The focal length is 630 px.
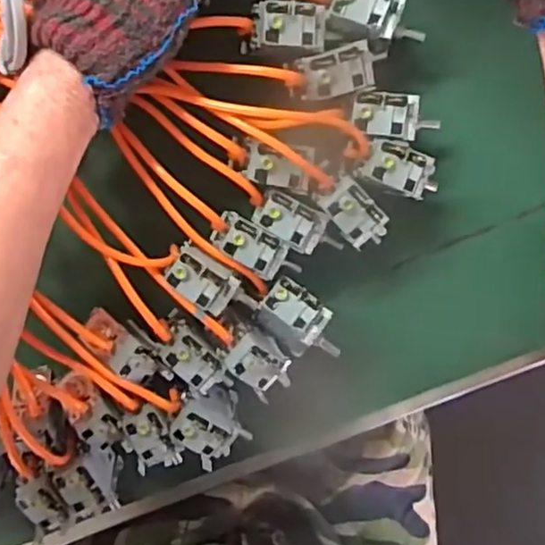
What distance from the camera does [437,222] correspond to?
1.349 ft

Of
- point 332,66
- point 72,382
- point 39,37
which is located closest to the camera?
point 39,37

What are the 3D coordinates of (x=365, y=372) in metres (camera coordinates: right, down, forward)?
(0.061, 0.065, 0.426)

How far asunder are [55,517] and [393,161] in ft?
0.95

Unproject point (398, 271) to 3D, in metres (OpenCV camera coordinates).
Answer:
(0.081, -0.001, 0.418)

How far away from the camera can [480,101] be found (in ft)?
1.28

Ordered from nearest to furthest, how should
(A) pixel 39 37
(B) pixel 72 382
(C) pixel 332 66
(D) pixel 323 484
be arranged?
(A) pixel 39 37
(C) pixel 332 66
(B) pixel 72 382
(D) pixel 323 484

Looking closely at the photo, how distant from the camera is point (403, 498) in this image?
1.722ft

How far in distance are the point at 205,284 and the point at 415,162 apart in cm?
13.4

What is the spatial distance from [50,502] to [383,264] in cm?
25.2

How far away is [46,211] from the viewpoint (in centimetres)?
29.5

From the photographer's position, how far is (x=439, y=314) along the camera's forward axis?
0.43 meters

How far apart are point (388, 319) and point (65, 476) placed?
224 mm

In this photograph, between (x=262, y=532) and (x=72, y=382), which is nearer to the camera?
(x=72, y=382)

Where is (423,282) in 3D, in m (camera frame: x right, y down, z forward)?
(0.097, 0.006, 0.421)

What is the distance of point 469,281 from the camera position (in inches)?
16.57

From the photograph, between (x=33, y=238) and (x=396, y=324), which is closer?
(x=33, y=238)

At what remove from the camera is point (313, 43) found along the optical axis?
0.34 m

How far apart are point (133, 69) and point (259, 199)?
0.345ft

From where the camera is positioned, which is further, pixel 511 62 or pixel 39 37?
pixel 511 62

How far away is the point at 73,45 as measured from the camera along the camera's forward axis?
281mm

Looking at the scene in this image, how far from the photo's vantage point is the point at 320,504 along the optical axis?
496mm

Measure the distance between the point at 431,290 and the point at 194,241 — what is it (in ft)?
0.54
